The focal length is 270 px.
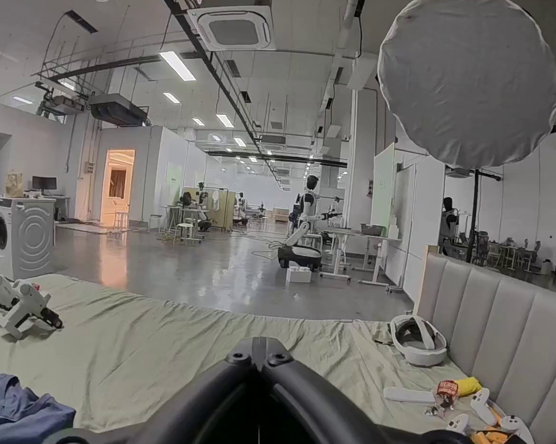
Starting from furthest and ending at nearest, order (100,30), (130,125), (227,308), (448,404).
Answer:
(130,125), (100,30), (227,308), (448,404)

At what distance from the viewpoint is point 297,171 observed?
25.329ft

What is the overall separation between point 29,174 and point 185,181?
15.429 feet

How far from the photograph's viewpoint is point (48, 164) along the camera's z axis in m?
5.684

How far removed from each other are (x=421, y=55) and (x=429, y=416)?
1.260 meters

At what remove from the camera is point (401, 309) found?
2810 millimetres

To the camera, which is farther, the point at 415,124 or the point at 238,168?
the point at 238,168

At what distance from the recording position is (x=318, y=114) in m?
8.013

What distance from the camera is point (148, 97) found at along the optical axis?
22.917ft

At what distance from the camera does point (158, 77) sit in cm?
681.4

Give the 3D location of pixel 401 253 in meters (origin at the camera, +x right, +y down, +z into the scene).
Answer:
(1.785, 0.445, 3.637)

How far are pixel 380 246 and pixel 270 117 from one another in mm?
5686

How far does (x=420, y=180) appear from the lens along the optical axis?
316.7 cm

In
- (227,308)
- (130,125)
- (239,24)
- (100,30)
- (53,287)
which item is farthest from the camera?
(130,125)

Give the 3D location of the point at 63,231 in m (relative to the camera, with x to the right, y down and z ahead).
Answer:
(-5.052, 0.199, 5.061)

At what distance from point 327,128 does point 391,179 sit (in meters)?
4.300

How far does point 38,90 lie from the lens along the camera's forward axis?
470.0 centimetres

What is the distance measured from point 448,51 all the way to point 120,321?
1658mm

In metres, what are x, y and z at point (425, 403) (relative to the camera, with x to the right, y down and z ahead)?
(0.412, 0.486, 0.559)

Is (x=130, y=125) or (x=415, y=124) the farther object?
(x=130, y=125)

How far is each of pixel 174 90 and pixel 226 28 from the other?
16.956ft

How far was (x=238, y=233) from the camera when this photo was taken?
744.1 cm

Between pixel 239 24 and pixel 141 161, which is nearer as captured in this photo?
pixel 239 24
